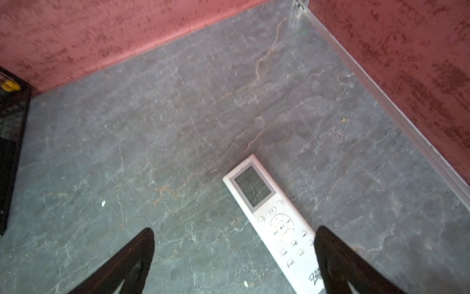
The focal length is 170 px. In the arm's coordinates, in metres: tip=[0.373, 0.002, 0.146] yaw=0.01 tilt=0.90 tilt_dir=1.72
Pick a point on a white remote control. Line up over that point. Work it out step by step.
White remote control: at (286, 234)
Going straight down, the gripper lands at: (249, 228)
Offset right in the image ≈ 0.045 m
Offset up in the image ≈ -0.005 m
Image right, in the arm's axes = (cos(yaw), sin(yaw)) = (cos(0.01), sin(0.01)) = (1.000, 0.010)
Image up, in the arm's axes = (-sin(yaw), cos(yaw)) = (-0.010, 1.000)
Move = offset right × image right + offset up × image up = 0.045 × (1.000, 0.010) + (-0.005) × (-0.010, 1.000) = (0.045, -0.005) m
New position = tip + move = (0.373, 0.002) + (0.045, -0.005) = (0.418, -0.003) m
Length of the move = √(0.045² + (-0.005)²) = 0.045 m
Lined up before the move (within 0.02 m)? 0.045 ≥ 0.02, so no
